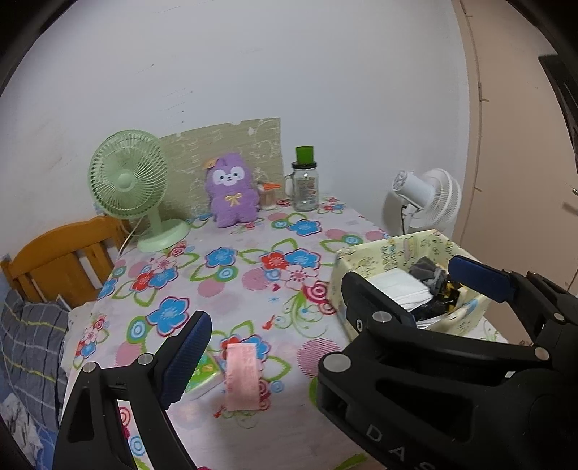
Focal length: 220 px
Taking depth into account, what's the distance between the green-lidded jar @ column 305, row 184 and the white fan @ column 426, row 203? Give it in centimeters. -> 48.6cm
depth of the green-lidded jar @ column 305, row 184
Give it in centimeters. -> 60.8cm
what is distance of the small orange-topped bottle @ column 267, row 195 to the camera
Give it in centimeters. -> 65.0cm
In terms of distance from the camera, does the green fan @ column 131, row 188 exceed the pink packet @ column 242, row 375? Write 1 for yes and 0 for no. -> 1
